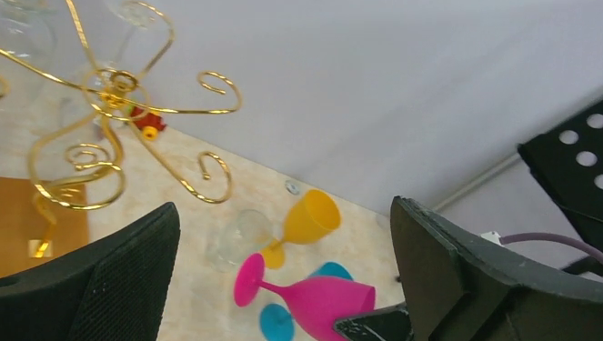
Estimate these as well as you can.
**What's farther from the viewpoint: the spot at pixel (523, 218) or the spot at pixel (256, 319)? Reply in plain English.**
As for the spot at pixel (523, 218) and the spot at pixel (256, 319), the farther away is the spot at pixel (523, 218).

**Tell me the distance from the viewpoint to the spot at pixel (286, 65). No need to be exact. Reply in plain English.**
The photo places the spot at pixel (286, 65) at a depth of 0.74 metres.

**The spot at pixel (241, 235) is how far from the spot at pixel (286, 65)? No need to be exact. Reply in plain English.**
A string stretched from the spot at pixel (286, 65) to the spot at pixel (241, 235) would measure 0.34 metres.

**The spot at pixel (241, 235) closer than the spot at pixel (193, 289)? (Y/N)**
N

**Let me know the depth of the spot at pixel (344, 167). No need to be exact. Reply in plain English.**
The spot at pixel (344, 167) appears at a camera distance of 0.98 metres.

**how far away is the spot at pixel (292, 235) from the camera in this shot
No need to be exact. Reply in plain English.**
In this image, the depth of the spot at pixel (292, 235) is roughly 0.71 metres.

